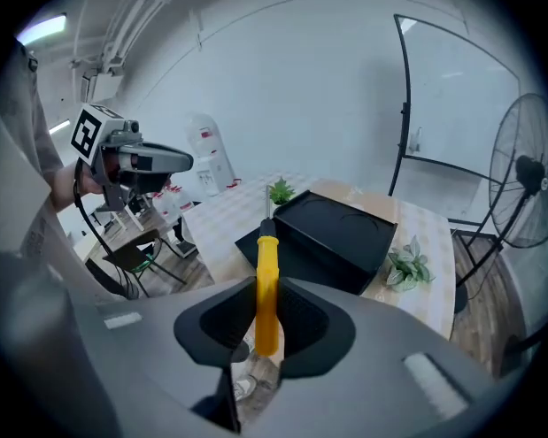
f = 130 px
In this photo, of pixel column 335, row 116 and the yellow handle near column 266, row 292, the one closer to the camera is the yellow handle near column 266, row 292.
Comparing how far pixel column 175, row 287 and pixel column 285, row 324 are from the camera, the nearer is pixel column 285, row 324.
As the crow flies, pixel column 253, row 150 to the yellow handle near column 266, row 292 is 124 cm.
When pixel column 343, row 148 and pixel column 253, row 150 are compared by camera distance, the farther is pixel column 253, row 150.
